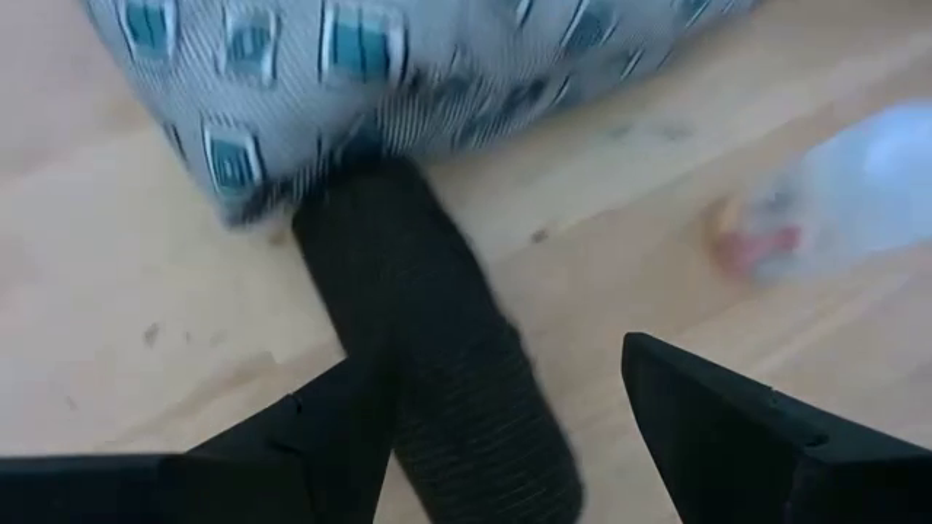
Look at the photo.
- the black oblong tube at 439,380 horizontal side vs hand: left
